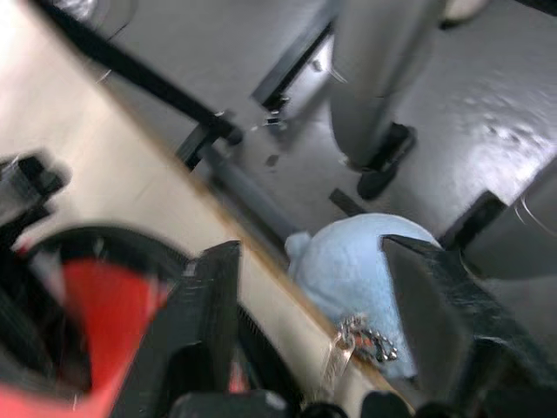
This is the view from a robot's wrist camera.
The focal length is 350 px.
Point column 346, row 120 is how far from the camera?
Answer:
0.433 metres
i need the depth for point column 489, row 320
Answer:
0.064 metres
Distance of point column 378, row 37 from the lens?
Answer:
0.299 metres
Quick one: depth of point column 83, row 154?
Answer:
0.207 metres
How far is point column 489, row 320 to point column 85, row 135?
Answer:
0.225 metres
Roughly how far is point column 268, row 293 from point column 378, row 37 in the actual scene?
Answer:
0.259 metres
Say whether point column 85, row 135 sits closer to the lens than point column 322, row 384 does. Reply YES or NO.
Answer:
NO
